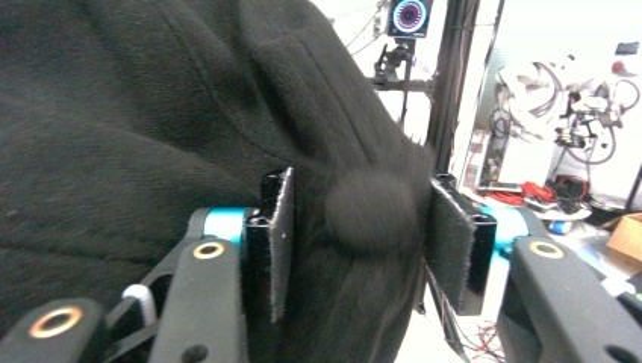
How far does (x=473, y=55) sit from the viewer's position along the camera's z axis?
113.7 centimetres

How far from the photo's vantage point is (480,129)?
9.207ft

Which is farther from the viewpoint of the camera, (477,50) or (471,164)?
(471,164)

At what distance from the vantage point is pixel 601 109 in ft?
7.80

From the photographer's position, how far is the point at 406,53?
1.12 m

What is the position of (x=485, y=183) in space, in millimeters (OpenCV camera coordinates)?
(1380, 13, 2742)

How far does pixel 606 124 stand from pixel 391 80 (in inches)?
85.84

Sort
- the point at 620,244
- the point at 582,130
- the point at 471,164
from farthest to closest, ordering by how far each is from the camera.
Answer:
1. the point at 471,164
2. the point at 582,130
3. the point at 620,244

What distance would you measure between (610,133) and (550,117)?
0.48 meters

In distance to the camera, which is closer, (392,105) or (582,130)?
(392,105)

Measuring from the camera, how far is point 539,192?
242.5 cm

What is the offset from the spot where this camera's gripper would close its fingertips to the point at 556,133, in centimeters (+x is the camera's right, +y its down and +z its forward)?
(171.9, -36.3, 227.5)

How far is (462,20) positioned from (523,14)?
84.79 inches

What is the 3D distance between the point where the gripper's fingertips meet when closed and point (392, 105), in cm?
117.3

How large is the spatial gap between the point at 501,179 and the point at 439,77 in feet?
6.30

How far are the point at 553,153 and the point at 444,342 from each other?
9.095 ft

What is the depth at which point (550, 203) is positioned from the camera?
2396 mm

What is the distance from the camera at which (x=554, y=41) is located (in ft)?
8.91

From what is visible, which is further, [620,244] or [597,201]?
[597,201]

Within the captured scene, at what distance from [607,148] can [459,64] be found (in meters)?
2.29

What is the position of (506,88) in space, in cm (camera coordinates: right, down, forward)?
(137.2, -69.2, 240.8)

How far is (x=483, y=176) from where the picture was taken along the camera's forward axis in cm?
278.3

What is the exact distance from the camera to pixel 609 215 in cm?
239.4

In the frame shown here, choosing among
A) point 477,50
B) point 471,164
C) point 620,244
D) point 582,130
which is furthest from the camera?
point 471,164

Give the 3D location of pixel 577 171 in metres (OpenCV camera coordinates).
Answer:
(2.145, -0.088, 2.719)

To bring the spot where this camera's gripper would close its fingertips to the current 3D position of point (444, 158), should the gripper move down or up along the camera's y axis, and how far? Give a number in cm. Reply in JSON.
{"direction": "up", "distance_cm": 10.2}
